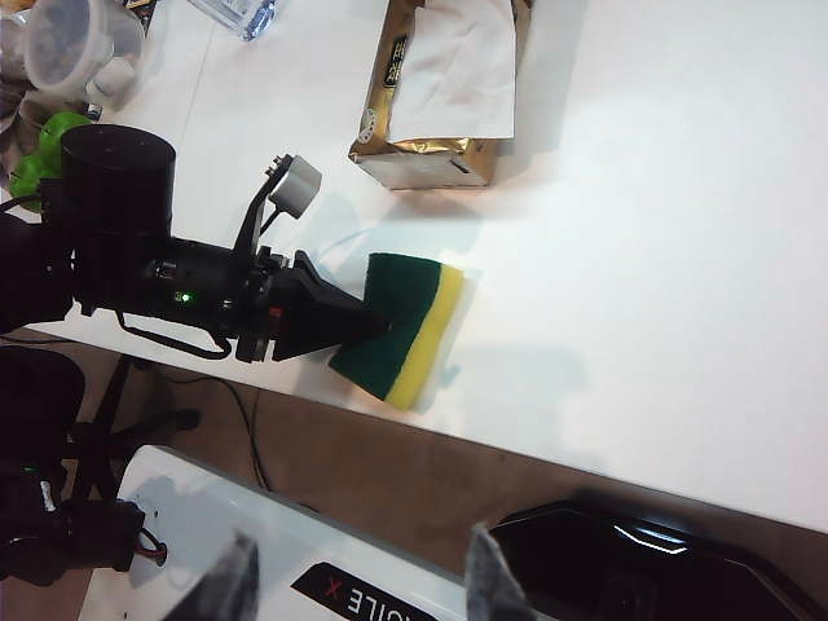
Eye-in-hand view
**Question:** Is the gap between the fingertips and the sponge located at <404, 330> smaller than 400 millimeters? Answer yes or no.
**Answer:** Yes

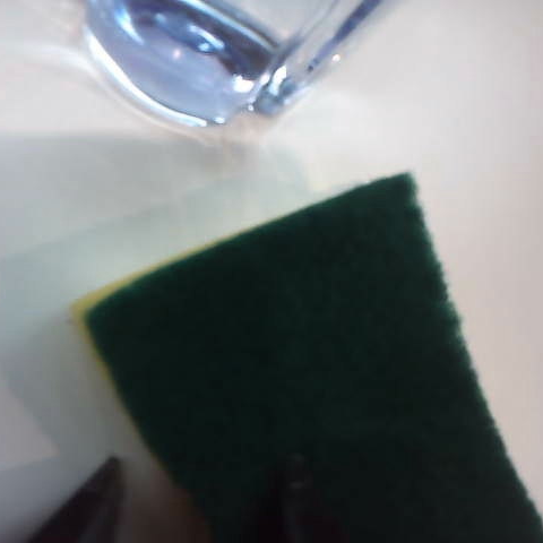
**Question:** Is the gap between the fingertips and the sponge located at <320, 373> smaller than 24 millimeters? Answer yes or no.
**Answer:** No

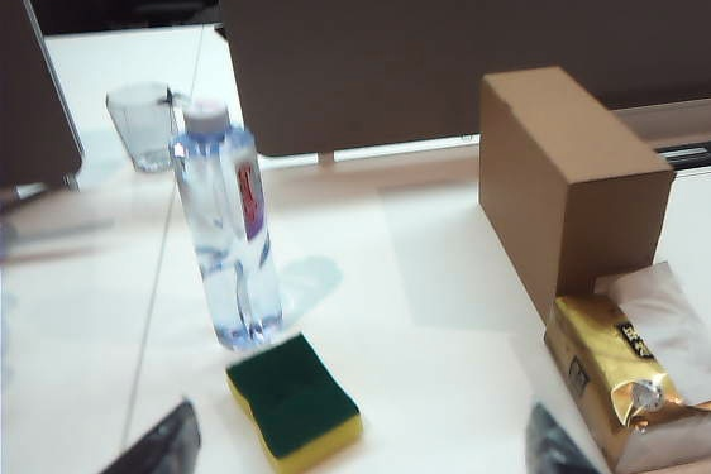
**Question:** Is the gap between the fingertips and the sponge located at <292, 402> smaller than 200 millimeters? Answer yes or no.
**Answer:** No

